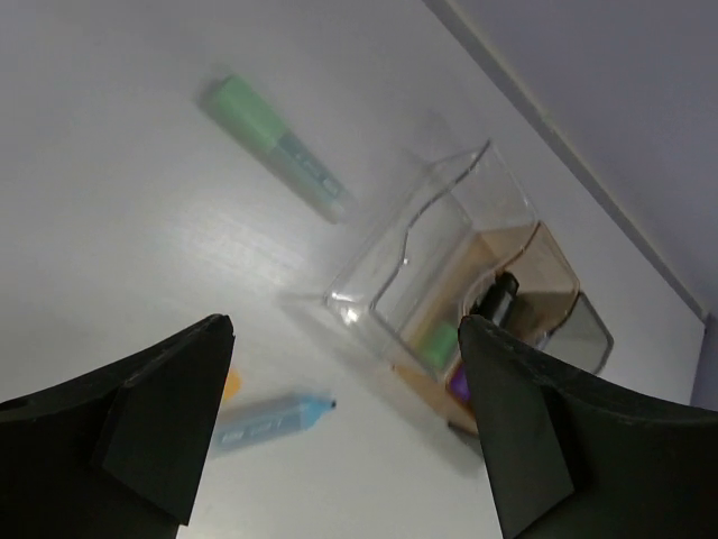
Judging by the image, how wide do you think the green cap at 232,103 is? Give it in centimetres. 3 centimetres
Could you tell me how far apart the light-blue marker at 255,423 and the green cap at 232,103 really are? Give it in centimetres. 20 centimetres
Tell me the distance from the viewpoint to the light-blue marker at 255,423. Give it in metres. 0.27 metres
